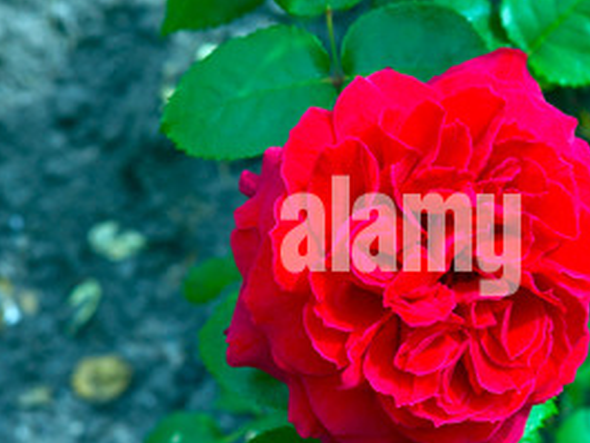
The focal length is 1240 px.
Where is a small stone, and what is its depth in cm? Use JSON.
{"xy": [101, 379], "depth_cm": 51.5}
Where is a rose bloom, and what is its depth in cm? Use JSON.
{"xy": [410, 317], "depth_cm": 27.0}
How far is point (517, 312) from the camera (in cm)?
28.2
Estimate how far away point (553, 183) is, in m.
0.274
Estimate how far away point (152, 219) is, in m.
0.527
